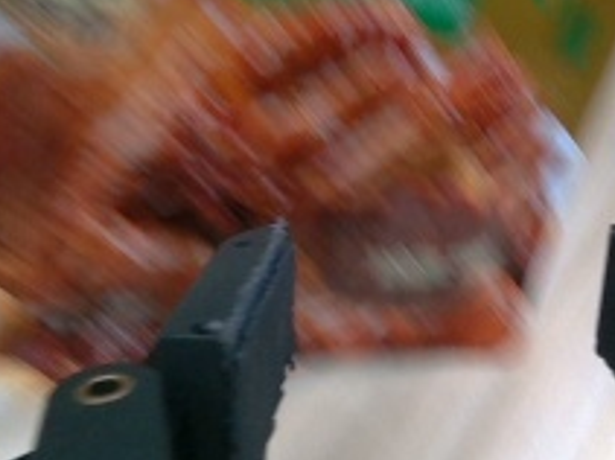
1. Say the depth of pixel (x=453, y=365). I need it in mm. A rough figure will do. Number only.
196
2. Please report the distance between the lens and pixel (x=336, y=394). I need it in mm. A rough figure will do. Number only.
191
3. Which is the more distant of pixel (x=80, y=446) and pixel (x=418, y=377)?
pixel (x=418, y=377)
4. Which is the far one, pixel (x=561, y=423) or pixel (x=581, y=248)?
pixel (x=581, y=248)
5. What distance separates pixel (x=456, y=362) from the camera in mm? A rough figure will do. Number only.
197
